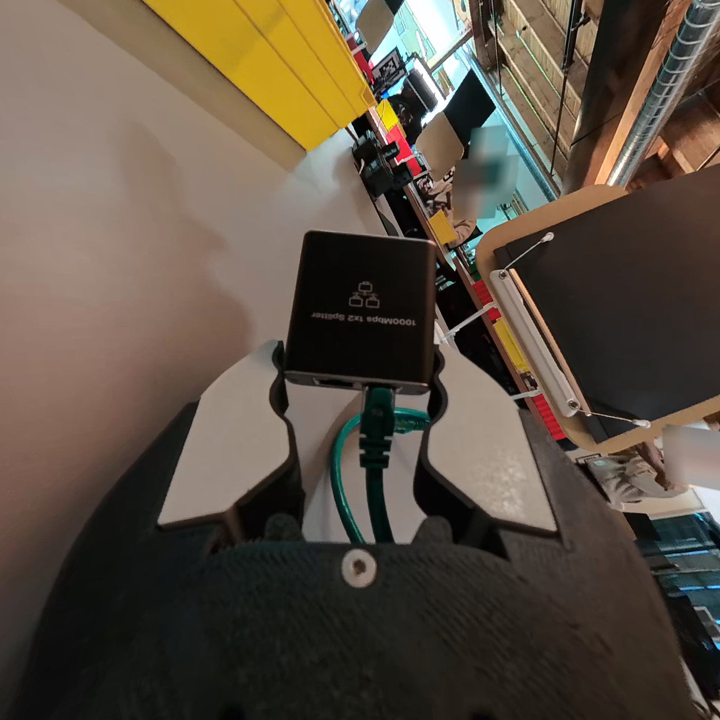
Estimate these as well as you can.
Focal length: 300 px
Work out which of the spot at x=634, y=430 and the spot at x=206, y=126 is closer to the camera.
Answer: spot at x=206, y=126
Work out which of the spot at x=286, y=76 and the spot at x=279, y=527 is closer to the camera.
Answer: spot at x=279, y=527
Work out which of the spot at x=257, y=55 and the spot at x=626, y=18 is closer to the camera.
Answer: spot at x=257, y=55
